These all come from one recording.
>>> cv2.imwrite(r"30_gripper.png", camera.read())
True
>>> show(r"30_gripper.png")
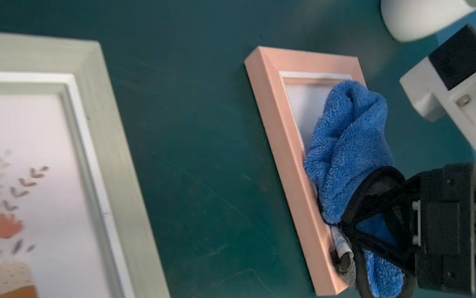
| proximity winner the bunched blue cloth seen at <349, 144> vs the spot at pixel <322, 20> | The bunched blue cloth seen at <349, 144>. |
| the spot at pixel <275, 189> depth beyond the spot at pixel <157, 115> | 3.6 centimeters. |
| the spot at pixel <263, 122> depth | 25.4 centimeters. |
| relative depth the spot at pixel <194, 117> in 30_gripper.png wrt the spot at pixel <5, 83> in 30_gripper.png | 6.6 centimeters. |
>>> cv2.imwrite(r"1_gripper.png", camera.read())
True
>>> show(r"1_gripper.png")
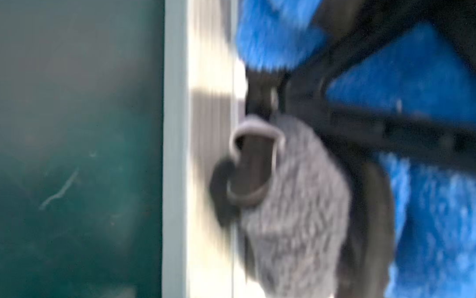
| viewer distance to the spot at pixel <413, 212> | 7.0 centimeters. |
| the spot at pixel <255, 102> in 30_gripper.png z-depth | 25.9 centimeters. |
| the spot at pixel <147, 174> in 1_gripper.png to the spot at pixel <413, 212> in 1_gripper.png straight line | 7.2 centimeters. |
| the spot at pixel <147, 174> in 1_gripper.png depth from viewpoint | 9.2 centimeters. |
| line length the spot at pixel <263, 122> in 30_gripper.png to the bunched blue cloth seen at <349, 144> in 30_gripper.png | 6.8 centimeters. |
